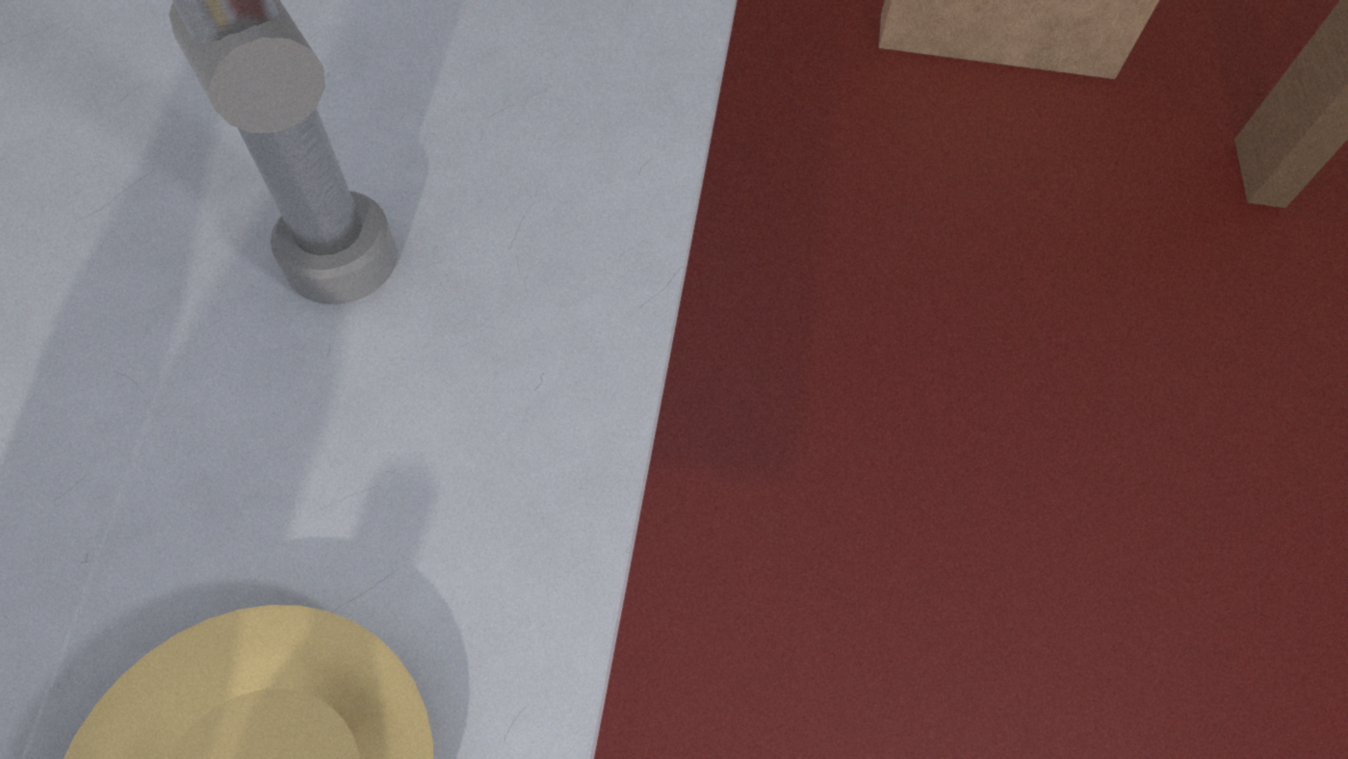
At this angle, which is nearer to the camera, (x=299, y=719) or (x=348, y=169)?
(x=299, y=719)

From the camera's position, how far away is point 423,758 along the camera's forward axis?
44.7 cm

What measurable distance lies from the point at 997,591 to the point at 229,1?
4.119ft

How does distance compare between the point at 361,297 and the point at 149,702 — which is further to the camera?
the point at 361,297

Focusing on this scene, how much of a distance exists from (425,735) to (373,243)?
298 mm

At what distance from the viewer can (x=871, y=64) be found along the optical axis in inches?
75.89

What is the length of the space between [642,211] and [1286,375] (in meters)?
1.41

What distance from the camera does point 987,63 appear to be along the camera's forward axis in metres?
1.94

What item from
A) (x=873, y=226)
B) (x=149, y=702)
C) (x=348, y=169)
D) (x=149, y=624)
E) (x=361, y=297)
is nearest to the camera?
(x=149, y=702)

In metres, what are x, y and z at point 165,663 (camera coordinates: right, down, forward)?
(-0.256, 0.143, 0.467)

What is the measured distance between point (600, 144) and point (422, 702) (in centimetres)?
40.4

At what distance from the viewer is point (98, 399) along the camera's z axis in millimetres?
562

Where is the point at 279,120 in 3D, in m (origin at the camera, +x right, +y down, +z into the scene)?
(-0.201, -0.132, 0.474)

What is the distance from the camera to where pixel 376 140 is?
2.217 feet

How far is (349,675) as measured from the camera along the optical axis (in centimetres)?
47.3

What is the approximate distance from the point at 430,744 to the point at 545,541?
0.12 m

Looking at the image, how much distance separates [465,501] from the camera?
1.759ft

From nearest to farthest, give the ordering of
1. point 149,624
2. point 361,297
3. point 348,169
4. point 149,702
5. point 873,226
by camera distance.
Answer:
point 149,702 → point 149,624 → point 361,297 → point 348,169 → point 873,226

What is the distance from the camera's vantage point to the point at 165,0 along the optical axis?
745 mm

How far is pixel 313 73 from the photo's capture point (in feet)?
1.52

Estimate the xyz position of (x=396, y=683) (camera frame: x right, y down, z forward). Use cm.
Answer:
(-13.9, 15.2, 46.5)

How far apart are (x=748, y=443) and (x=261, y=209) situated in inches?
37.46

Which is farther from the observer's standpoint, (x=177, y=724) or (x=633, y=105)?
(x=633, y=105)
